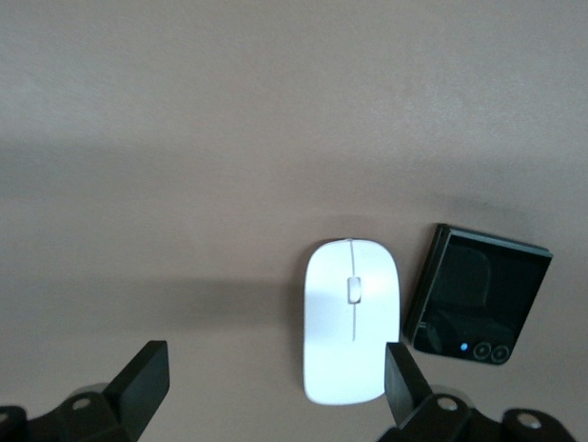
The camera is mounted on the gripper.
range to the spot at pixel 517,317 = 235 mm
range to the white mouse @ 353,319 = 210 mm
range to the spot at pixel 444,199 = 226 mm
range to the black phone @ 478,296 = 229 mm
